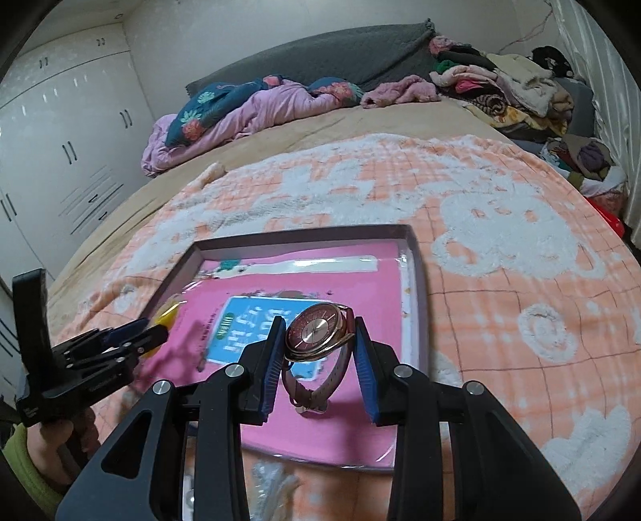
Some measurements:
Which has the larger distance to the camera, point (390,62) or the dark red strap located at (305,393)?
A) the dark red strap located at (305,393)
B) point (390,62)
B
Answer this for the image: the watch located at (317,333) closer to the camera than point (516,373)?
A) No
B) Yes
B
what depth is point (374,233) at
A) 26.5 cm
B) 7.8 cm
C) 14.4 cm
A
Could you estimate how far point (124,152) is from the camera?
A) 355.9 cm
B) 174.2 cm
B
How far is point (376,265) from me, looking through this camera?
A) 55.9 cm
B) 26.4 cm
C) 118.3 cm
B
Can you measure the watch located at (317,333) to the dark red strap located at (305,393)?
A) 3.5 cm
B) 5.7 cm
B
